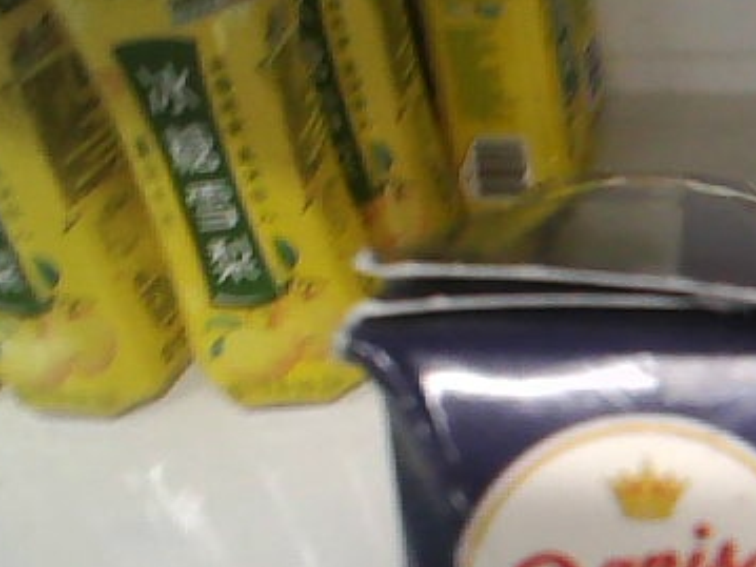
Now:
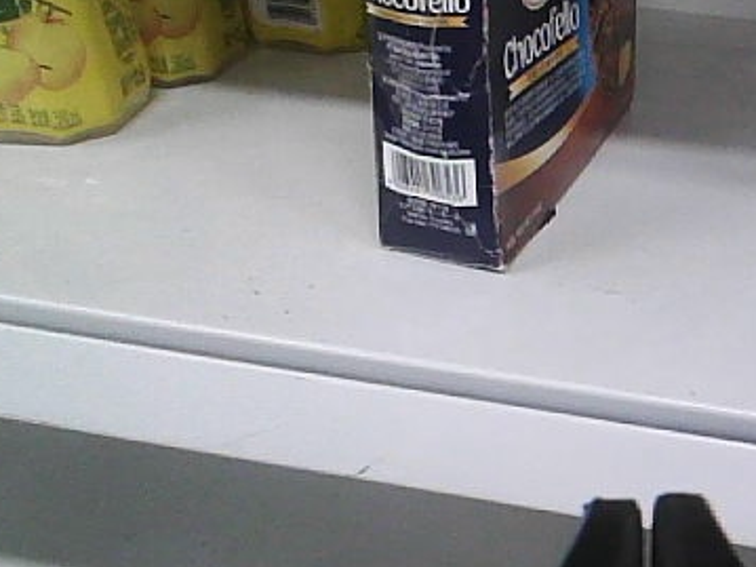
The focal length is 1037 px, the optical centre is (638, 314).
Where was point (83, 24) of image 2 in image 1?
[337, 287]
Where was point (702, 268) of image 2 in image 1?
out of view
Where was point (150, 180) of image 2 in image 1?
hidden
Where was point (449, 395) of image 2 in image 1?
out of view
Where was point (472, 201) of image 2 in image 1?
out of view
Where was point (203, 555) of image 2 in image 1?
out of view
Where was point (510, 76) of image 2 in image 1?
out of view
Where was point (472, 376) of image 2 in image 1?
out of view
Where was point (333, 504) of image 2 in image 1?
out of view
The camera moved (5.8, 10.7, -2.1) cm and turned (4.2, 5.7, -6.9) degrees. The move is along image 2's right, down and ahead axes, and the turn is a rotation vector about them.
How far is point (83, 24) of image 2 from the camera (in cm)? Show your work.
In image 1: (337, 287)
Lens distortion: small
With the camera's turn undone = (337, 287) rotated by (-4.2, -5.7, 6.9) degrees = (223, 320)
Shift in y = 320 - 24 = 296 px
Pixels from centre = 320 - 314 = 6 px
Depth = (focal length · move down - pixels from centre · move ahead) / shift = (1037 · 10.7 - 6 · (-2.1)) / 296 = (11095.9 - (-12.6)) / 296 = 11108.5 / 296 = 37.5 cm
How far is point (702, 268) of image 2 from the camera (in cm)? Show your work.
In image 1: out of view, so can't triangulate
Depth ≈ 34.5 cm
